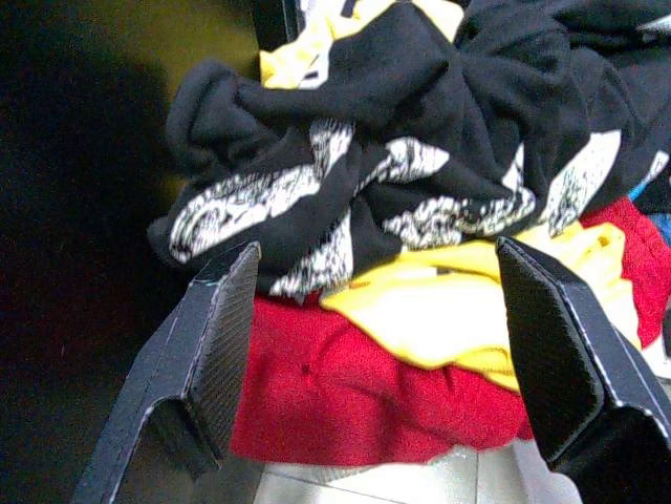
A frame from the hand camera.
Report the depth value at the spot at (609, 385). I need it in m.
Approx. 0.064m
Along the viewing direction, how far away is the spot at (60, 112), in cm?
Approx. 18.1cm
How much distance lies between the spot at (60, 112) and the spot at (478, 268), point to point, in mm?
Approx. 213mm
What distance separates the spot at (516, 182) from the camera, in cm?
Approx. 23.2cm
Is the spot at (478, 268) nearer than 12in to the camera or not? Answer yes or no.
Yes
